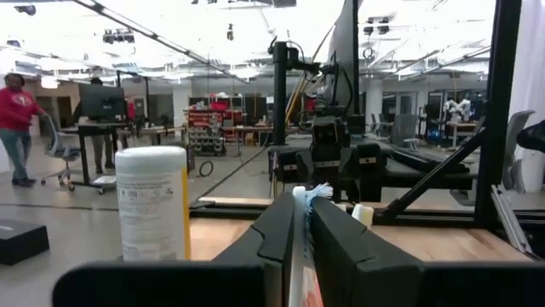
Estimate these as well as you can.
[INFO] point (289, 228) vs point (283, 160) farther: point (283, 160)
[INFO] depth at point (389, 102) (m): 5.00
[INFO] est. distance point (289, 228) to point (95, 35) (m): 6.33
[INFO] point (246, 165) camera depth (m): 4.97
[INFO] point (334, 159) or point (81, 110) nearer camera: point (334, 159)
